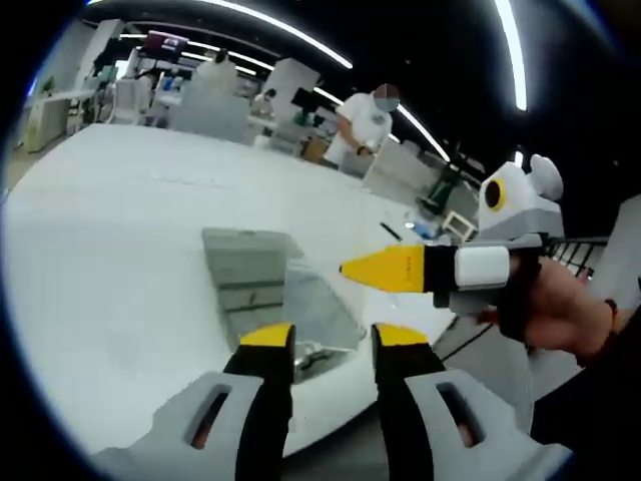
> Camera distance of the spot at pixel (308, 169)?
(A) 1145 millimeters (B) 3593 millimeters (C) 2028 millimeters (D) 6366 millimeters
(A)
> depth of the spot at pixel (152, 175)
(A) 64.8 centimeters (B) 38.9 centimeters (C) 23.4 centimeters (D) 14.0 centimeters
(B)
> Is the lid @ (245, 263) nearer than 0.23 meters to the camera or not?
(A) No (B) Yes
(A)
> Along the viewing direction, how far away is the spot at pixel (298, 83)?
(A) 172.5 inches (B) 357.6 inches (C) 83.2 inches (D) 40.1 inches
(A)
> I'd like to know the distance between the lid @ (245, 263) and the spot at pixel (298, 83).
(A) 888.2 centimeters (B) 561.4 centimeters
(B)
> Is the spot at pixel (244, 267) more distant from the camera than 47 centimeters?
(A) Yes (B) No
(B)
